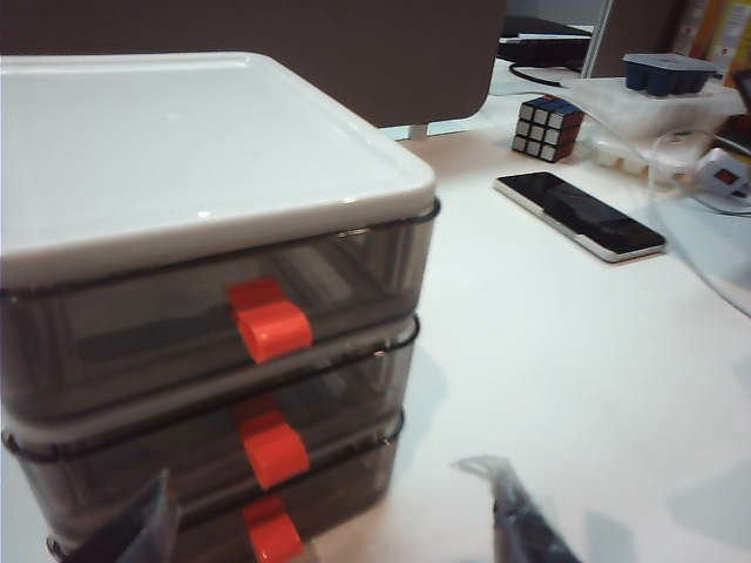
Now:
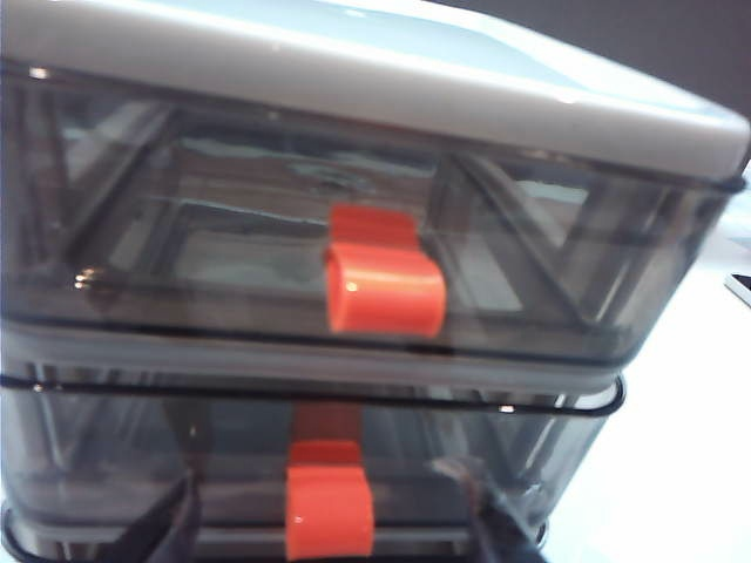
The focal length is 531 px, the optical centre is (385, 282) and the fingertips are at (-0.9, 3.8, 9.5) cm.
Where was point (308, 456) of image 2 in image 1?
[253, 429]
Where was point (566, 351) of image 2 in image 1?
[382, 315]
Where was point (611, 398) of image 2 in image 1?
[413, 330]
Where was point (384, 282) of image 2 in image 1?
[276, 326]
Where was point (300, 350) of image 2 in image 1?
[236, 370]
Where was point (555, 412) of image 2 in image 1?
[388, 348]
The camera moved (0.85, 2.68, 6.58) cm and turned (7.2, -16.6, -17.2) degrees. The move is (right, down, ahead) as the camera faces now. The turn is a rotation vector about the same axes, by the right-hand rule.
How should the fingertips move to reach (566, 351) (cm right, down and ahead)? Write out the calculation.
Match in image 1: (382, 315)
Lens distortion: small
Corrected for the turn = (382, 315) rotated by (-7.2, 16.6, 17.2) degrees = (518, 406)
Shift in y = 406 − 351 = 55 px
Pixels from centre = 406 − 282 = 124 px
Depth = (focal length × move down − pixels from centre × move ahead) ÷ shift = (531 × 2.68 − 124 × 6.58) ÷ 55 = (1423.08 − 815.92) ÷ 55 = 607.16 ÷ 55 = 11.0 cm
Right of the camera = (x − centre x) × depth ÷ focal length = (566 − 385) × 11.0 ÷ 531 = 3.7 cm
Down from the camera = (y − centre y) × depth ÷ focal length = (351 − 282) × 11.0 ÷ 531 = 1.4 cm
Offset = (right, down, depth) − fingertips = (3.7, 1.4, 11.0) − (-0.9, 3.8, 9.5) = (4.6, -2.4, 1.5) cm
Between the fingers? no
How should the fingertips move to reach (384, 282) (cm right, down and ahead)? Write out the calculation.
Match in image 1: (276, 326)
Lens distortion: small
Corrected for the turn = (276, 326) rotated by (-7.2, 16.6, 17.2) degrees = (411, 381)
Shift in y = 381 − 282 = 99 px
Pixels from centre = 381 − 282 = 99 px
Depth = (focal length × move down − pixels from centre × move ahead) ÷ shift = (531 × 2.68 − 99 × 6.58) ÷ 99 = (1423.08 − 651.42) ÷ 99 = 771.66 ÷ 99 = 7.8 cm
Right of the camera = (x − centre x) × depth ÷ focal length = (384 − 385) × 7.8 ÷ 531 = 0.0 cm
Down from the camera = (y − centre y) × depth ÷ focal length = (282 − 282) × 7.8 ÷ 531 = 0.0 cm
Offset = (right, down, depth) − fingertips = (0.0, 0.0, 7.8) − (-0.9, 3.8, 9.5) = (0.9, -3.8, -1.7) cm
Between the fingers? no
